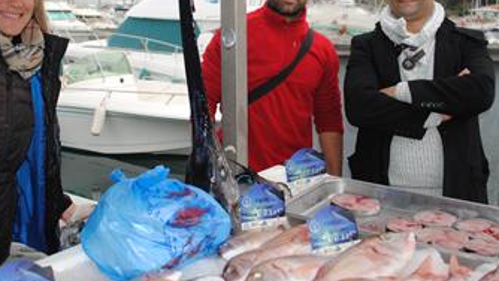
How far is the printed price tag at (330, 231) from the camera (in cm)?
152.9
